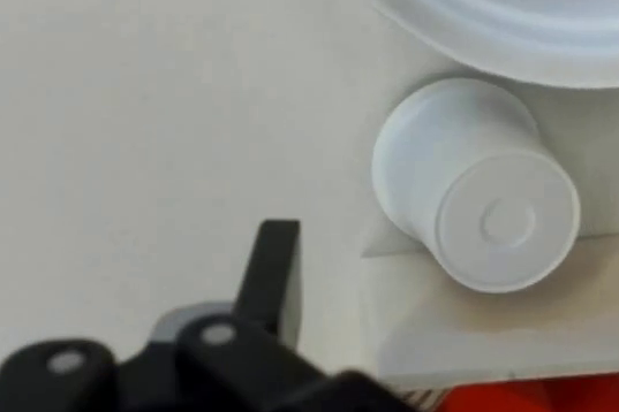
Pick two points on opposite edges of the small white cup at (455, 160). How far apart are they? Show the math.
Real size ≈ 6.0 cm
Edge pixels: (397, 106), (561, 260)
Apparent size = √((561 - 397)² + (260 - 106)²) = 225 px
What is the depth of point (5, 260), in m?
0.24
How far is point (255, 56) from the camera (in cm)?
22.8
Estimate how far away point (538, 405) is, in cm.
24.0
